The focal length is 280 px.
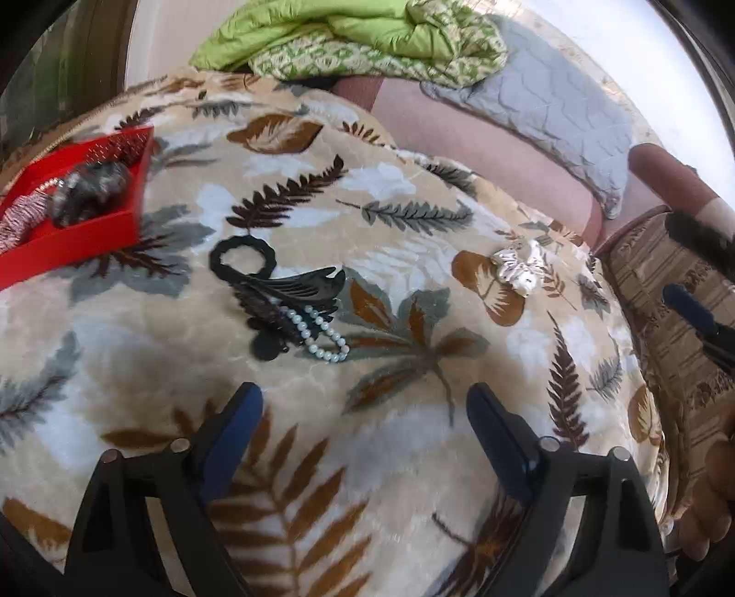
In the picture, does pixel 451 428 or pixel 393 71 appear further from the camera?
pixel 393 71

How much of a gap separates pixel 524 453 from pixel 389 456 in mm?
102

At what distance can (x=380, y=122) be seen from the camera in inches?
18.83

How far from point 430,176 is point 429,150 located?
0.122 meters

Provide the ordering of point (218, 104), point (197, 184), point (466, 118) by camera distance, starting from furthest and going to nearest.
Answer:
point (466, 118) → point (218, 104) → point (197, 184)

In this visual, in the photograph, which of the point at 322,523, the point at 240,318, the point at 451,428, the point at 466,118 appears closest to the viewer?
the point at 322,523

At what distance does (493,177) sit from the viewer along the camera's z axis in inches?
20.83

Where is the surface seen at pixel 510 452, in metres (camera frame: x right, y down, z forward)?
(0.046, 0.045, 0.072)

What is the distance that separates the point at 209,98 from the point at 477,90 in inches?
21.74

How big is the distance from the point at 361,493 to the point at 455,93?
0.661 metres

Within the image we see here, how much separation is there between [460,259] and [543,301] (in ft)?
0.525

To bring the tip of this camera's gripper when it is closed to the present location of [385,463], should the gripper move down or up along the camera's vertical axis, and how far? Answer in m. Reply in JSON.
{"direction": "down", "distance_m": 0.056}

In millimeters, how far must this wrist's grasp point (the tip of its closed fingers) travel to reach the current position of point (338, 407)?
53

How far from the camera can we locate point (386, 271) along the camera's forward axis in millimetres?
273

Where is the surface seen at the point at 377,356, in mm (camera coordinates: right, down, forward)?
(9, 35, 204)

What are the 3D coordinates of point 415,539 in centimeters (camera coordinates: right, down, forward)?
(2.9, 13.3, 12.0)

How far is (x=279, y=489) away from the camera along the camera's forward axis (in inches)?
4.96

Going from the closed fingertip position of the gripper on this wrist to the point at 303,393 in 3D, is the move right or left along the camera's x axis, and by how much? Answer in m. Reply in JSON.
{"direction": "left", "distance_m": 0.038}

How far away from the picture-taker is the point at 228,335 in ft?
0.570

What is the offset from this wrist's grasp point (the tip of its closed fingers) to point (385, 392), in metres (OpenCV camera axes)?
(0.014, 0.022, 0.053)

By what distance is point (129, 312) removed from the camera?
0.476 ft

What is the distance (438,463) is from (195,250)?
0.792 ft

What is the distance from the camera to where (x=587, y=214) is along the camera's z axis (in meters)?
0.559

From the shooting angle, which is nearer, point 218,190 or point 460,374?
point 460,374

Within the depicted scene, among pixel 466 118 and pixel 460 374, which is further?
pixel 466 118

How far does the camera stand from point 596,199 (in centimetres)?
55.2

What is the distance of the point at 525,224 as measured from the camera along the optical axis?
0.498m
